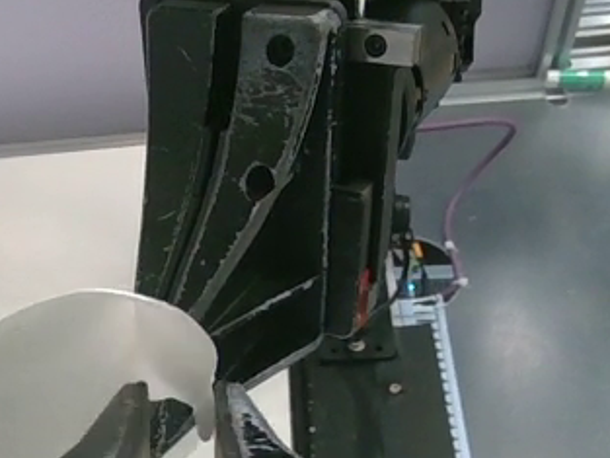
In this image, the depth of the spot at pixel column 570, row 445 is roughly 25.2 inches.
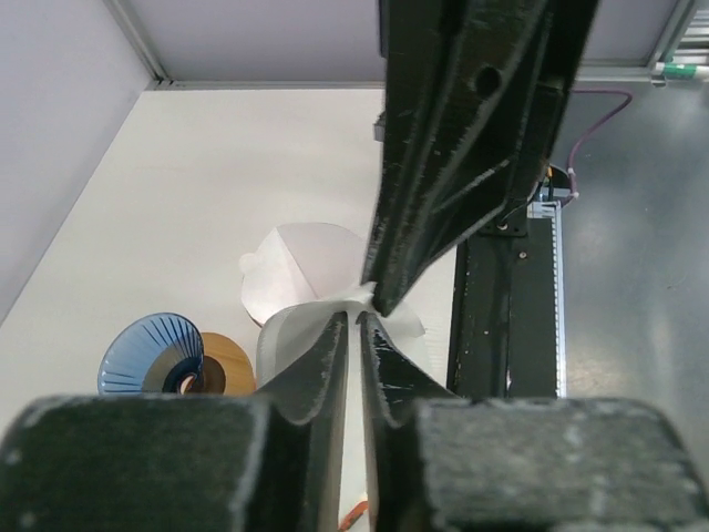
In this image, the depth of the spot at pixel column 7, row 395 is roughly 24.6 inches.
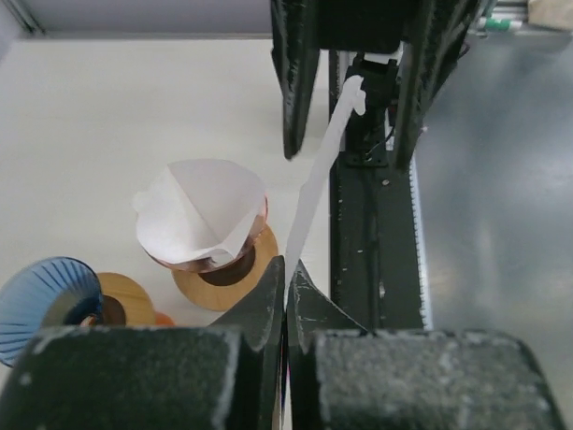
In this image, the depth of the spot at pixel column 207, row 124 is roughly 26.9 inches.
